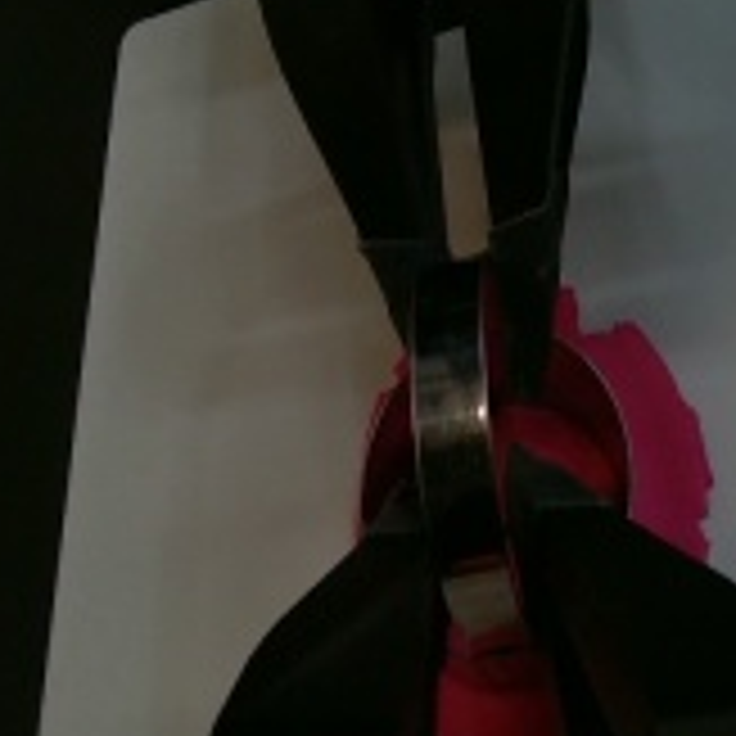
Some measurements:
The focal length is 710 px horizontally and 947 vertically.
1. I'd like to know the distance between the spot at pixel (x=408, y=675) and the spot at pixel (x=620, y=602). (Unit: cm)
3.0cm
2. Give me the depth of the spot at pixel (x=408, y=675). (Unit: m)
0.082m
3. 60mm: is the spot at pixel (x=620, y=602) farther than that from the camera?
Yes
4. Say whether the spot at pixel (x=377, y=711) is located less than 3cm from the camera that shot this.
No
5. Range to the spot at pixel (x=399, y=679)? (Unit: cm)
8.0cm
